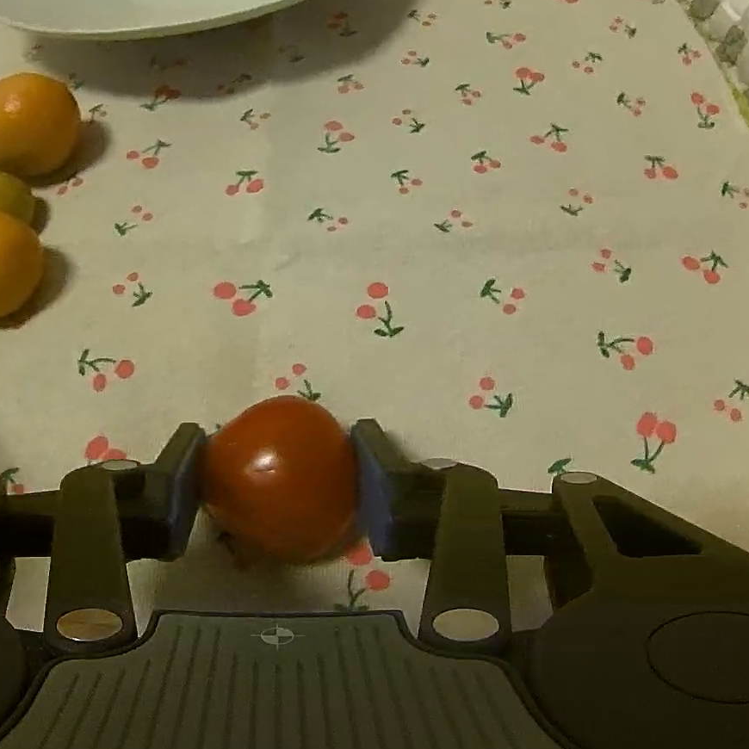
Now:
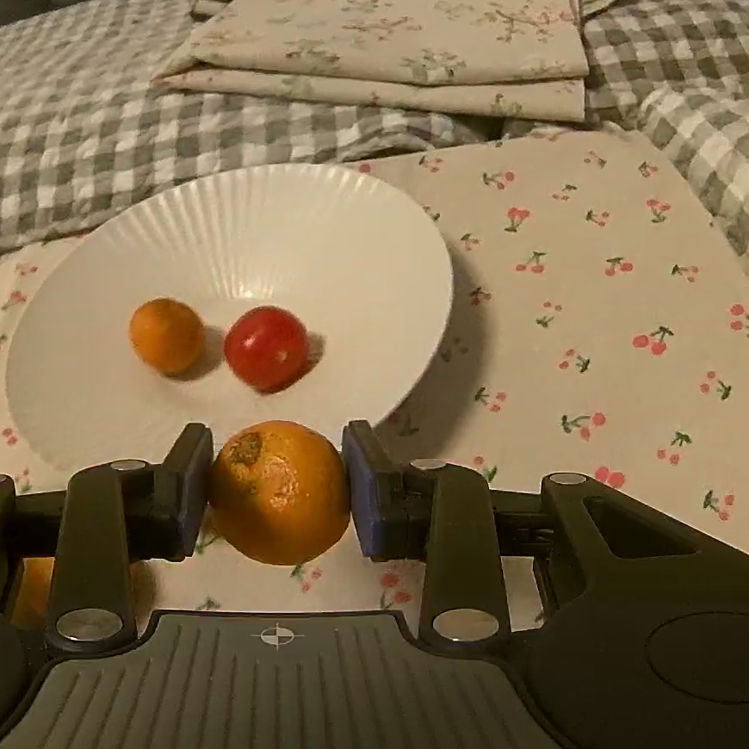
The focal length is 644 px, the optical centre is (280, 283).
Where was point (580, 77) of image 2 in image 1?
out of view
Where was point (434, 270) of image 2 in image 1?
out of view
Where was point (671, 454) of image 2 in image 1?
[585, 65]
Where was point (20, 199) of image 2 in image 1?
out of view
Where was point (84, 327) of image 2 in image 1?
out of view
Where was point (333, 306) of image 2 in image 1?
out of view
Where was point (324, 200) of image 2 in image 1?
out of view
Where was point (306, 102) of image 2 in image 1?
out of view
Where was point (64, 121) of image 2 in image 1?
out of view
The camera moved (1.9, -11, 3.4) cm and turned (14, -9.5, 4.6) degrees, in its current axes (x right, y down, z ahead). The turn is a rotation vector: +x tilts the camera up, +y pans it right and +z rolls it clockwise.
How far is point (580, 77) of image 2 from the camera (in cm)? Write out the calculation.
In image 1: out of view, so can't triangulate
Estimated depth ~ 36.0 cm
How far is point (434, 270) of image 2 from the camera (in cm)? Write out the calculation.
In image 1: out of view, so can't triangulate
Estimated depth ~ 27.1 cm
